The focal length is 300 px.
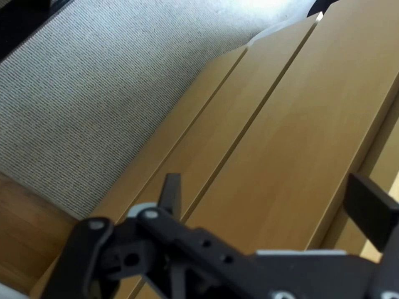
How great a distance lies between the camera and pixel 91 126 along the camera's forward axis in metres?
0.853

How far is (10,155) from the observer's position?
2.513 ft

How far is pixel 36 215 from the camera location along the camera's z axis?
31.36 inches

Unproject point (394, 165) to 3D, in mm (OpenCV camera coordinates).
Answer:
(164, 14, 255)

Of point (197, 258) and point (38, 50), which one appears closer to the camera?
point (197, 258)

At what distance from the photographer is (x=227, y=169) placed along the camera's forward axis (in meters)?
0.442

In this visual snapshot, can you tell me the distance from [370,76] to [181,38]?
0.727 meters

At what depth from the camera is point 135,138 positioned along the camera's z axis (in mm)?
910

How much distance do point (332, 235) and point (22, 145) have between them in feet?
2.521

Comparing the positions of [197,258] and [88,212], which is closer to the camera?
[197,258]

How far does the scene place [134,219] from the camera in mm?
118

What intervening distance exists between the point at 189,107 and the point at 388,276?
742 millimetres

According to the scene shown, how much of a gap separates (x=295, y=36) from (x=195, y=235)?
1.919 feet

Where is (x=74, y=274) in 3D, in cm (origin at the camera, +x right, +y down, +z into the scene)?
(-3.5, 3.5, 8.5)

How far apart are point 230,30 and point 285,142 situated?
78.4 cm

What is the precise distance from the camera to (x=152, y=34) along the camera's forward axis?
0.929m

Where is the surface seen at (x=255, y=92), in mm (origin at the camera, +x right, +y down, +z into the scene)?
(102, -105, 558)

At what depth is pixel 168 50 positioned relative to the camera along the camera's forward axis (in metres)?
0.953

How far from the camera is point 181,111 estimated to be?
0.829 metres

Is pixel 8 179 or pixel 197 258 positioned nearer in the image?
pixel 197 258

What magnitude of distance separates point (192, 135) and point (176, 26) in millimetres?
483

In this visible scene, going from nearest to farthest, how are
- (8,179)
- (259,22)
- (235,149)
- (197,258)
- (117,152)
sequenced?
(197,258), (235,149), (8,179), (117,152), (259,22)

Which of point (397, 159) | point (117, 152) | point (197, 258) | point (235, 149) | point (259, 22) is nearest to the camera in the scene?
point (197, 258)
